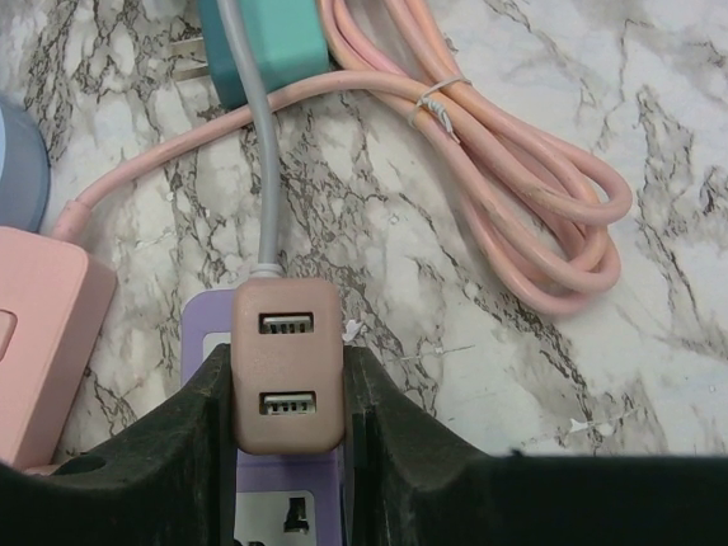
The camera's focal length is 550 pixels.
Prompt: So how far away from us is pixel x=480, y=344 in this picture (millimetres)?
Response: 204 mm

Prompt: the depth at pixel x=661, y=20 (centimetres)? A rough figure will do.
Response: 24 cm

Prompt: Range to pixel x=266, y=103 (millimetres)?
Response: 207 mm

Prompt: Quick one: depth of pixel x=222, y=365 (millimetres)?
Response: 121 mm

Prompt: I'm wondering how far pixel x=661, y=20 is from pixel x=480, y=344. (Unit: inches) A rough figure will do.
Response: 6 in

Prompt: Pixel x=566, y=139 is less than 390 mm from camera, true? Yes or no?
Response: yes

